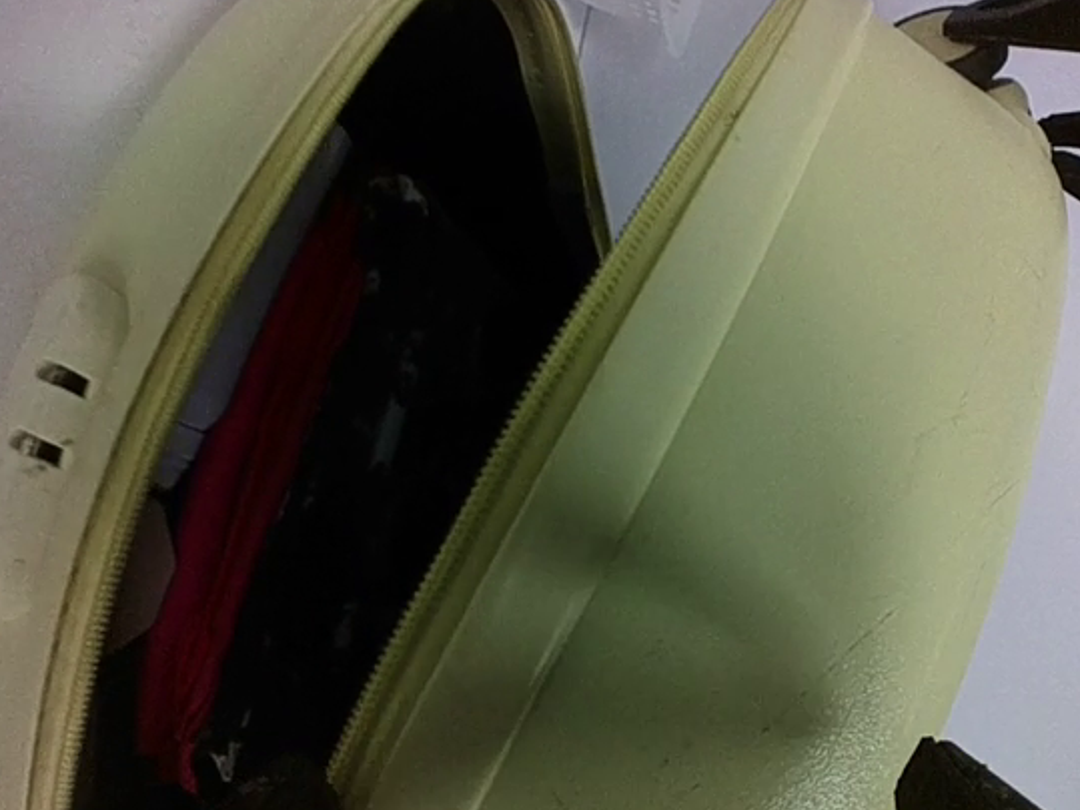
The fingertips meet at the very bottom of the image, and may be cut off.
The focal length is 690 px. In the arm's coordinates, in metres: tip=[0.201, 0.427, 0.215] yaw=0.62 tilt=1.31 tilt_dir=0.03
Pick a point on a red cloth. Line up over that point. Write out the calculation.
Red cloth: pixel (245, 466)
Going straight down, the gripper lands at: (534, 766)
Error right in the picture ≈ 0.063 m (measured parallel to the ground, though from here the point appears left of the landing spot)
Error up in the picture ≈ -0.093 m (measured parallel to the ground, though from here the point appears above the landing spot)
Picture right, in the arm's axes = (cos(yaw), sin(yaw)) = (cos(0.62), sin(0.62)) = (0.814, 0.581)
Picture up, in the arm's axes = (-sin(yaw), cos(yaw)) = (-0.581, 0.814)
Move = error right × picture right + error up × picture up = 0.063 × (0.814, 0.581) + (-0.093) × (-0.581, 0.814) = (0.105, -0.039) m
Goal = tip + move = (0.201, 0.427) + (0.105, -0.039) = (0.306, 0.388) m
Distance to move = √(0.105² + (-0.039)²) = 0.112 m
Lined up already (within 0.02 m)? 0.112 ≥ 0.02, so no
